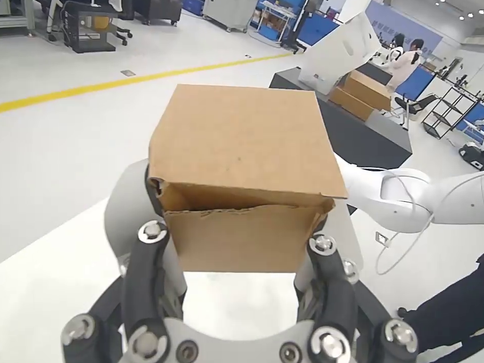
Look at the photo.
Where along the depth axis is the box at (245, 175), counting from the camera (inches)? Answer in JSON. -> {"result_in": 3.8}
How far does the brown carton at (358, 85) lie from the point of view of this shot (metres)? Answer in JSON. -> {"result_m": 1.118}
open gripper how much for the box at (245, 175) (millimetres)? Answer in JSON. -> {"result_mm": 76}
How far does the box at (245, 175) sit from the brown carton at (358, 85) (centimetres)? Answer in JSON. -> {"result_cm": 124.9}
